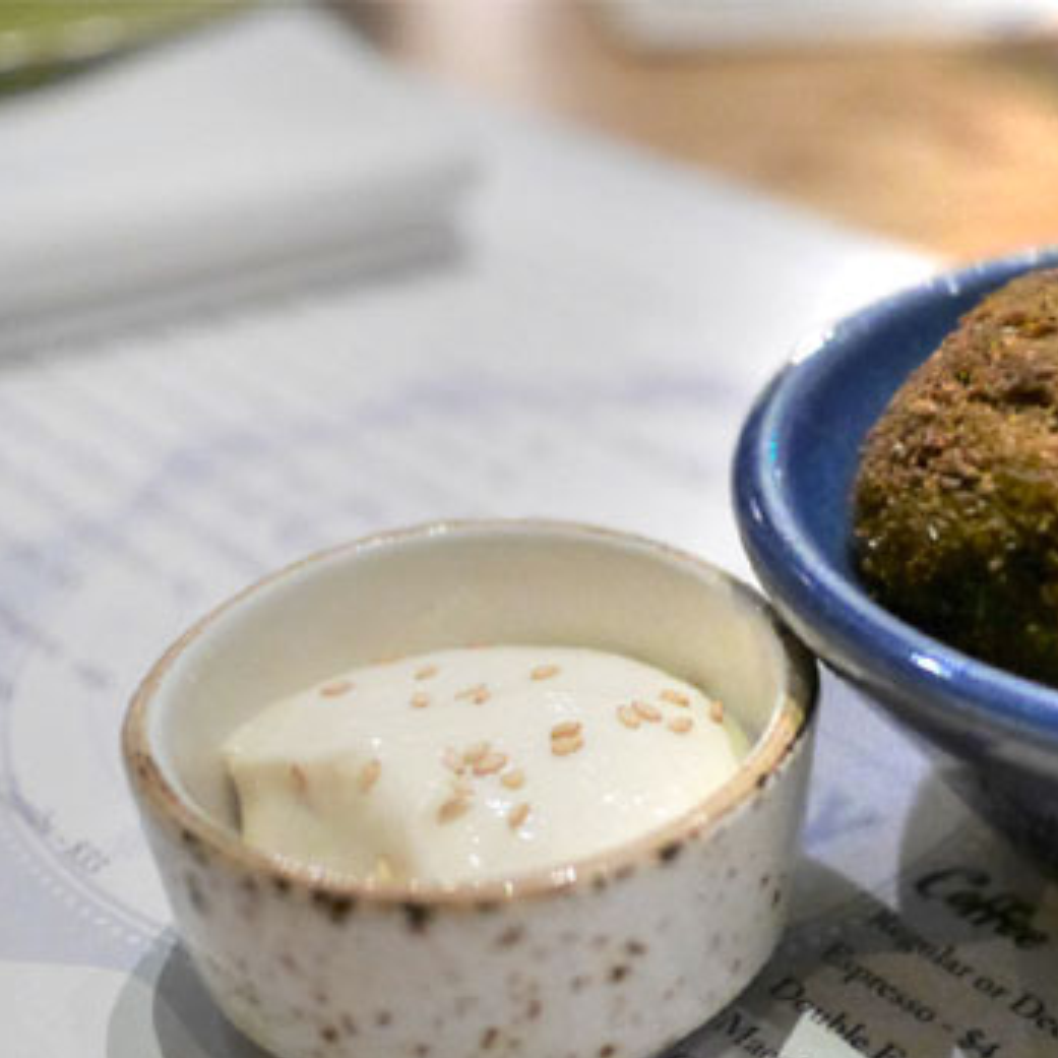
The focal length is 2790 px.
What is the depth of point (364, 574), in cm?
31.0
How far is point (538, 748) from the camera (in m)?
0.285
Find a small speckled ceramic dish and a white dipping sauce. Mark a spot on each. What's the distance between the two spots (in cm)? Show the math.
Small speckled ceramic dish: pixel (507, 937), depth ≈ 26.2 cm
White dipping sauce: pixel (474, 763), depth ≈ 28.1 cm
Offset in the image plane ≈ 1.6 cm
Depth offset = 28.1 − 26.2 = 1.9 cm
Total distance = √(offset in the image plane² + depth offset²) = √(1.6² + 1.9²) = 2.5 cm
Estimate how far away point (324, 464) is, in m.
0.410
